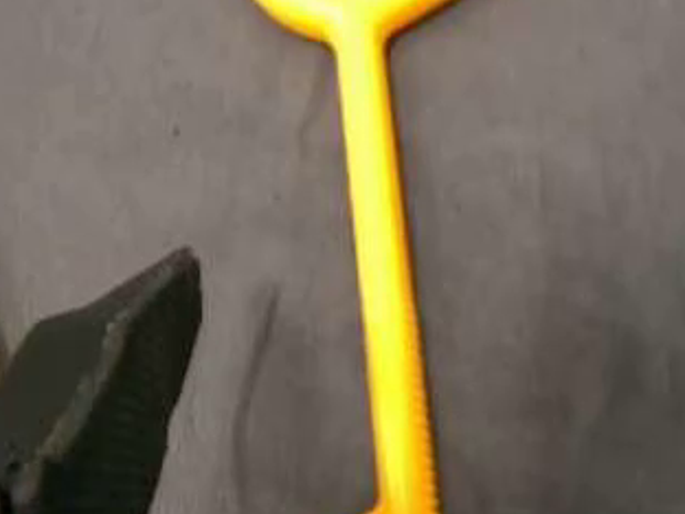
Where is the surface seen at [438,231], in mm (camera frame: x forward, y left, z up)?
(169, -23, 4)

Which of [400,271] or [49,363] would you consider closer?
[49,363]

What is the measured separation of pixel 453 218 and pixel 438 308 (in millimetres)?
17

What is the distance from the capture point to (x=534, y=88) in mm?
178

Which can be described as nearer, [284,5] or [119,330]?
[119,330]

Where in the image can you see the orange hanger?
(372, 203)

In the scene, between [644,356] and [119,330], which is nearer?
[119,330]

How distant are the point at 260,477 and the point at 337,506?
0.058 feet

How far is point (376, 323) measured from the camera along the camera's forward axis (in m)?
0.155

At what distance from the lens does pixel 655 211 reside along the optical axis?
0.168 m

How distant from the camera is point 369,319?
0.156 metres

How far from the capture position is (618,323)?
0.529 feet

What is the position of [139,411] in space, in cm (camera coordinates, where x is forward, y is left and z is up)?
(10.8, 3.0, -1.7)

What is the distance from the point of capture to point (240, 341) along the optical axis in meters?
0.165

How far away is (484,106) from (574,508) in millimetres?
75

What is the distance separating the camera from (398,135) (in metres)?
0.175

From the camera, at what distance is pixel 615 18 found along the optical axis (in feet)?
0.596
